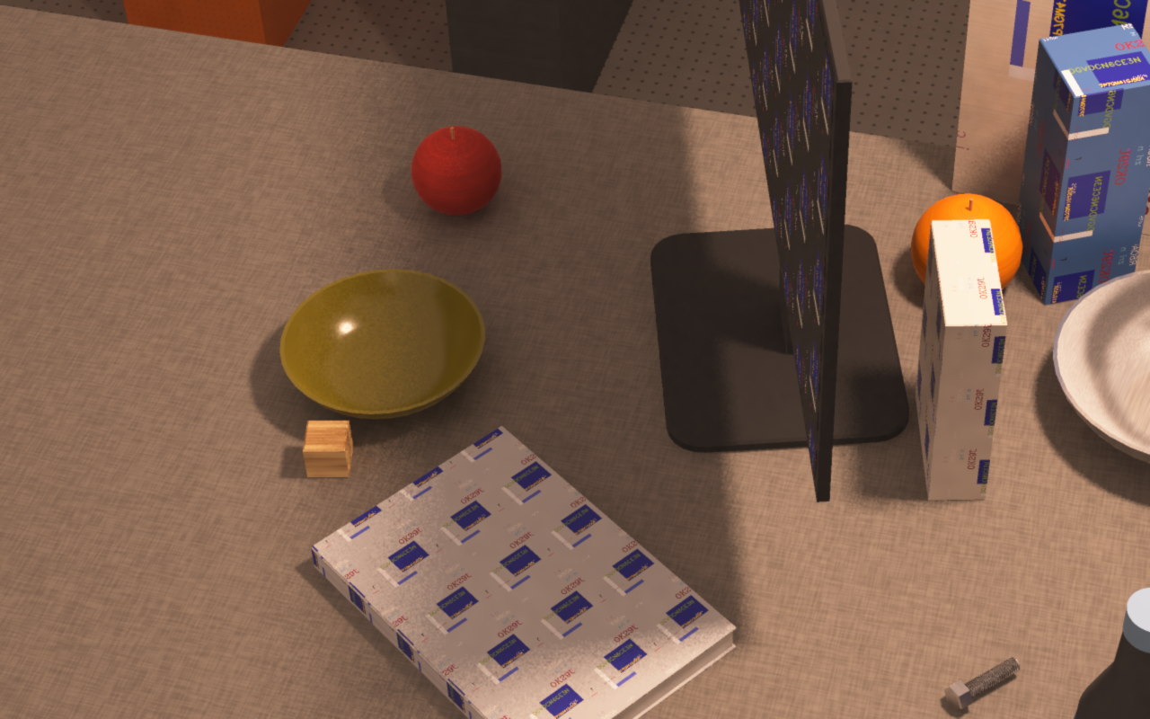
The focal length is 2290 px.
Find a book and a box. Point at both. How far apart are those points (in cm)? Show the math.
Book: pixel (521, 592), depth: about 148.1 cm
Box: pixel (959, 359), depth: about 145.1 cm
Gap in the image plane: about 31.7 cm
Depth gap = 148.1 - 145.1 = 3.0 cm
Straight-line distance = sqrt(gap in the image plane^2 + depth gap^2) = sqrt(31.7^2 + 3.0^2) = 31.8 cm
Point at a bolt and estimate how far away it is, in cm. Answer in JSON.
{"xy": [979, 684], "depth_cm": 142.5}
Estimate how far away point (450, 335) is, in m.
1.663
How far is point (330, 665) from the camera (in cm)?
147.2
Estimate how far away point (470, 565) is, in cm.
149.9
